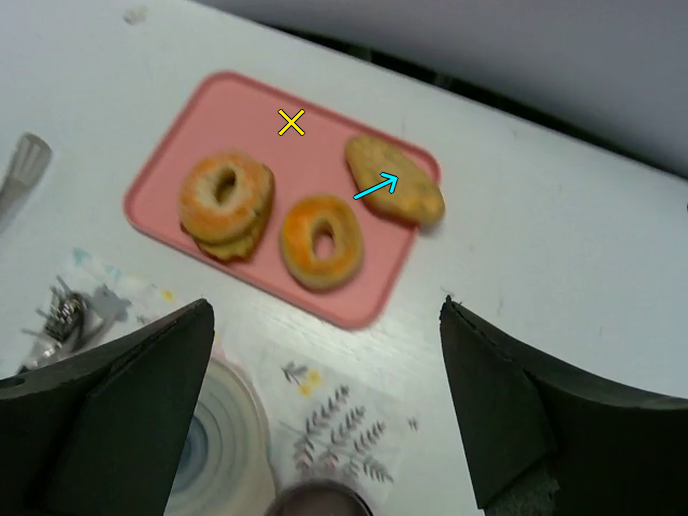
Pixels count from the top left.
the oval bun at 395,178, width Best guess: 6.6 centimeters.
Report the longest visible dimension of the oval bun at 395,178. My estimate is 13.0 centimeters.
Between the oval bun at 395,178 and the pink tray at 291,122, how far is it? Close to 15.3 centimeters.
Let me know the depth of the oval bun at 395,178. It's about 43.3 centimeters away.
